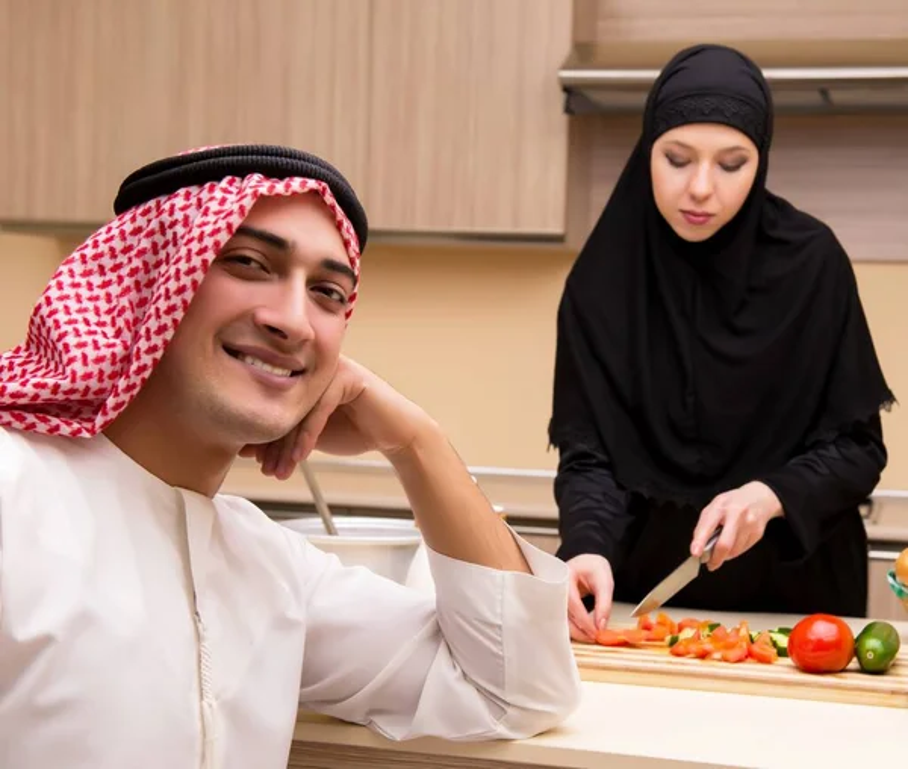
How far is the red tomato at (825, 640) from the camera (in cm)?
138.0
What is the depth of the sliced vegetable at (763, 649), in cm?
142.8
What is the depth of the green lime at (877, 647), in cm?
138.4
